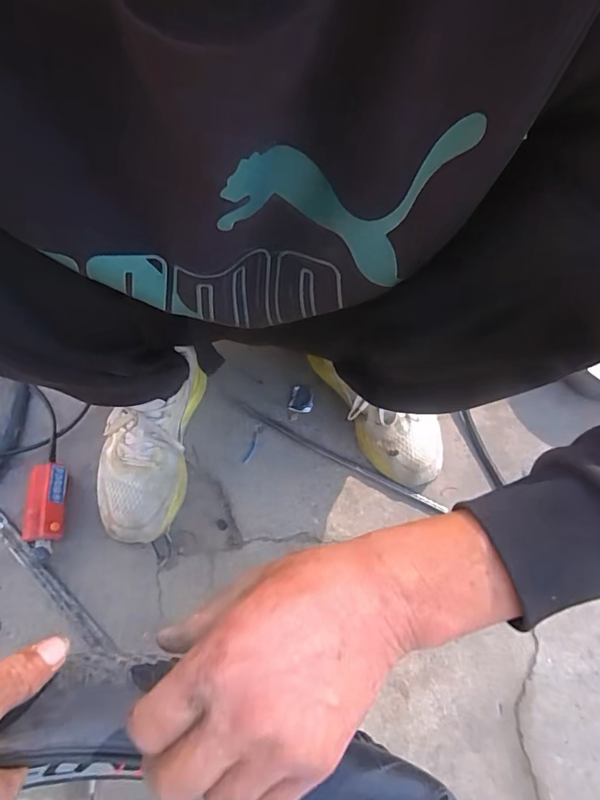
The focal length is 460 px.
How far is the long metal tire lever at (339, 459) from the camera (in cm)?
62.4
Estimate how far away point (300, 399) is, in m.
0.662
